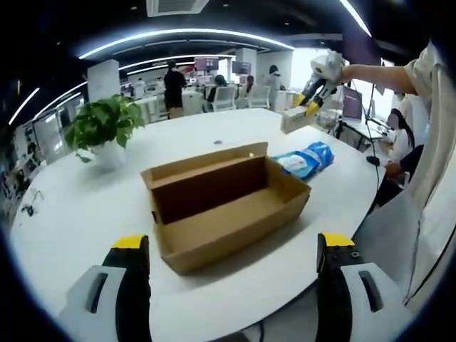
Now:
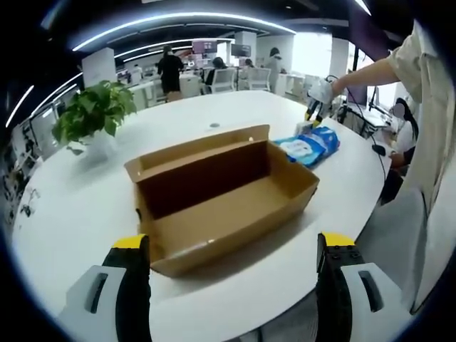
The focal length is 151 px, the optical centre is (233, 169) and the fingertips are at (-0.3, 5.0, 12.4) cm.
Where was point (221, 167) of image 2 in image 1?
[225, 179]
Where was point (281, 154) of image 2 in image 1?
[278, 168]
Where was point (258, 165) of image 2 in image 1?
[257, 178]
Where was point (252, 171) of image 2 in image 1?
[252, 183]
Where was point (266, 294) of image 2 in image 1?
[264, 290]
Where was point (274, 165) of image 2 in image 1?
[272, 178]
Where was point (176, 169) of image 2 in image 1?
[187, 180]
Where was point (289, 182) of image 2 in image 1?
[284, 191]
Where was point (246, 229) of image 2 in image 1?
[246, 228]
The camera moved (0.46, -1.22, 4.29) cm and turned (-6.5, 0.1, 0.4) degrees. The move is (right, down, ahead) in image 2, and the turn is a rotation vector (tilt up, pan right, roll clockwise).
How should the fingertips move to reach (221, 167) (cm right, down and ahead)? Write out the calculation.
In image 1: (225, 179)
Lens distortion: small
With the camera's turn undone = (225, 179) rotated by (6.5, -0.1, -0.4) degrees = (225, 162)
Disparity in y = 162 - 167 = -5 px, too small to triangulate
Depth by eye ≈ 30.6 cm
Right of the camera ≈ -2.6 cm
Down from the camera ≈ -0.4 cm
From the fingertips = (right, down, depth) - fingertips = (-2.6, -0.4, 30.6) - (-0.3, 5.0, 12.4) = (-2.3, -5.4, 18.2) cm
Would the fingertips close on that exact spot? no
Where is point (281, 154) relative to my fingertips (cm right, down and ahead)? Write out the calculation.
In image 1: (278, 168)
Lens distortion: small
With the camera's turn undone = (278, 168) rotated by (6.5, -0.1, -0.4) degrees = (278, 150)
Disparity in y = 150 - 154 = -4 px, too small to triangulate
Depth by eye ≈ 30.3 cm
Right of the camera ≈ 9.9 cm
Down from the camera ≈ -3.2 cm
From the fingertips = (right, down, depth) - fingertips = (9.9, -3.2, 30.3) - (-0.3, 5.0, 12.4) = (10.2, -8.2, 17.9) cm
Would the fingertips close on that exact spot? no
